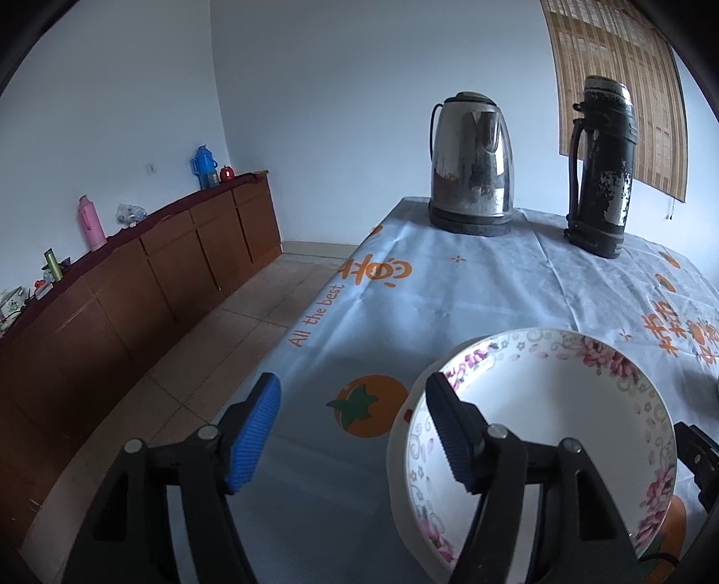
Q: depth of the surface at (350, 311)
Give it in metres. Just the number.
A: 0.28
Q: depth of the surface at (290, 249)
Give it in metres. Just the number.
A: 2.40
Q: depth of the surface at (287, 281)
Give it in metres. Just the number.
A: 2.05
